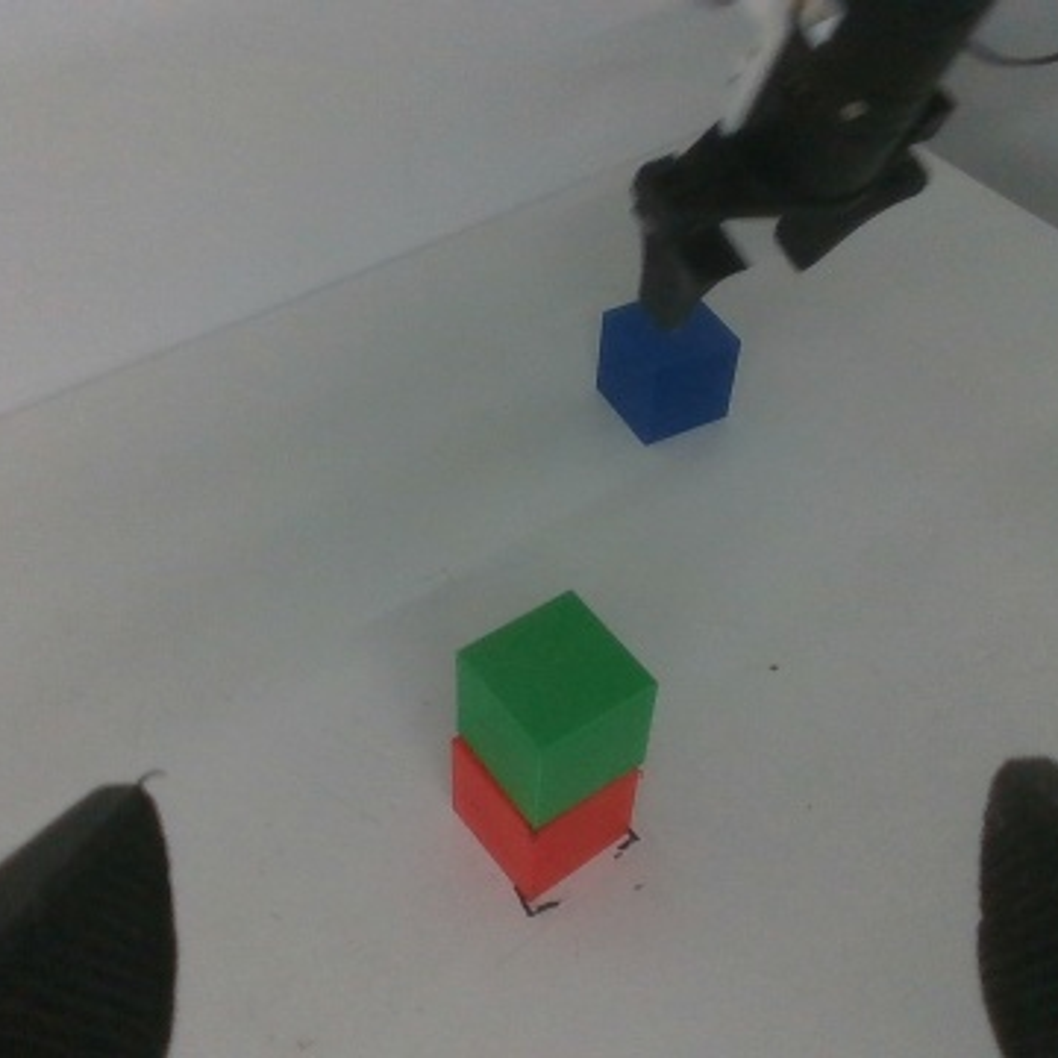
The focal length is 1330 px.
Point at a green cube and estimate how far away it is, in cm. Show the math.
Location: (553, 686)
Edge pixels: (504, 628), (607, 782)
Span in the image = sqrt((607 - 504)^2 + (782 - 628)^2) = 185 px
Physical span: about 6.6 cm
Distance = focal length * physical span / span in the image = 1330 * 6.6 / 185 = 47.4 cm
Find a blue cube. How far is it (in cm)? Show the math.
Location: (665, 368)
Edge pixels: (598, 373), (733, 373)
Span in the image = 733 - 598 = 135 px
Physical span: about 6.8 cm
Distance = focal length * physical span / span in the image = 1330 * 6.8 / 135 = 67.0 cm
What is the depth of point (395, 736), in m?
0.550
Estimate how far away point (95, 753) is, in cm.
54.8
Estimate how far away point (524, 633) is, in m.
0.460
